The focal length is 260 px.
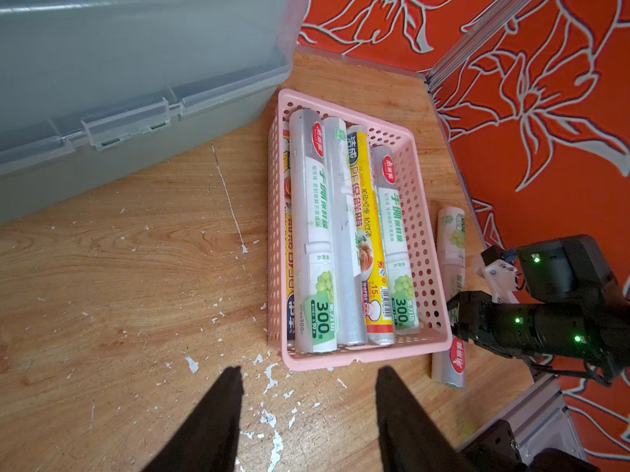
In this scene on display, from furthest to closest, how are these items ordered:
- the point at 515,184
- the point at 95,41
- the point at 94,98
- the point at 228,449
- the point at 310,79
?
the point at 515,184 > the point at 310,79 > the point at 94,98 > the point at 95,41 > the point at 228,449

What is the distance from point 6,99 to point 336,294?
31.7 cm

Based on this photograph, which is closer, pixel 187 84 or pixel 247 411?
pixel 187 84

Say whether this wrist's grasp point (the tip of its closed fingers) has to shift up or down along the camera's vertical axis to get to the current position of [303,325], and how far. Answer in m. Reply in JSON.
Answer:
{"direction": "down", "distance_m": 0.045}

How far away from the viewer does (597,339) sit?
0.287 metres

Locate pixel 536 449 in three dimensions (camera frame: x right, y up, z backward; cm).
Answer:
(41.6, -37.7, -52.4)

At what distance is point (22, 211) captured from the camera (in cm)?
25.2

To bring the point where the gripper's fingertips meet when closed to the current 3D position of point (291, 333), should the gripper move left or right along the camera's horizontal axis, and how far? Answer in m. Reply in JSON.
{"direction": "left", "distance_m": 0.025}

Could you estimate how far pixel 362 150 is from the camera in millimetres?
410

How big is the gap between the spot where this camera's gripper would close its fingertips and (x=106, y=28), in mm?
235

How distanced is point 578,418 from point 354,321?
63.7cm

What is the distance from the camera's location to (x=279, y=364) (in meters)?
0.347

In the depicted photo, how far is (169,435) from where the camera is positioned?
27.6 centimetres

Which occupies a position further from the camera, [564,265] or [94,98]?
[564,265]

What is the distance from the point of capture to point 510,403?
524 millimetres

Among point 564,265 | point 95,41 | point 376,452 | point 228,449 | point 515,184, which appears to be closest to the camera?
point 228,449

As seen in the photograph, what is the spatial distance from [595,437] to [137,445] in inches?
32.85

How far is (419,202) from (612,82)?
1.412 ft

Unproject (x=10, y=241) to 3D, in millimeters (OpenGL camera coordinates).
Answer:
(-308, -5, -255)

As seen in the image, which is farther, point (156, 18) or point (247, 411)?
point (247, 411)

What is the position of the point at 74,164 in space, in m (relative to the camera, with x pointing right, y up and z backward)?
(-0.219, 0.061, -0.231)

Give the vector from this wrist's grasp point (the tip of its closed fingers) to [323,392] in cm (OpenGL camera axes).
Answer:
(1.5, -15.0, -26.8)

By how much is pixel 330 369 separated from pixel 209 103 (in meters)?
0.352

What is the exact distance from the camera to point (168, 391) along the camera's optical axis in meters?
0.285

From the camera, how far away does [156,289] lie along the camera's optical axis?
304 mm

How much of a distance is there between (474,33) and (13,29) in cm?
85.7

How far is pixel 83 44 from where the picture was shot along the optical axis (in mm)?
167
